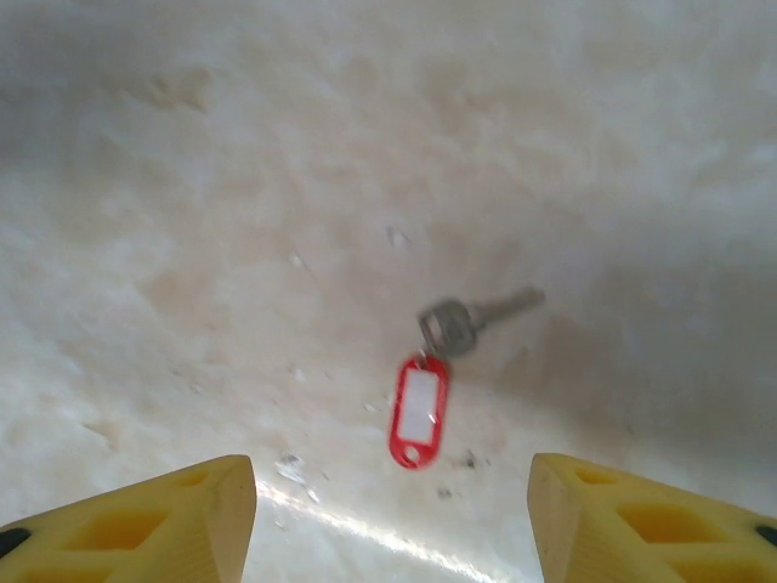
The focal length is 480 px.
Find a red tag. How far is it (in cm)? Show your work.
Pixel: (421, 388)
Edge pixels: (411, 467), (427, 355)
Apparent size = sqrt((427 - 411)^2 + (467 - 355)^2) = 113 px
Actual size ≈ 4.8 cm
Depth = focal length * actual size / apparent size = 480 * 4.8 / 113 = 20.4 cm
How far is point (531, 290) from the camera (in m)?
0.200
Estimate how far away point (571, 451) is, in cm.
18.6
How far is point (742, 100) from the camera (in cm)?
18.9
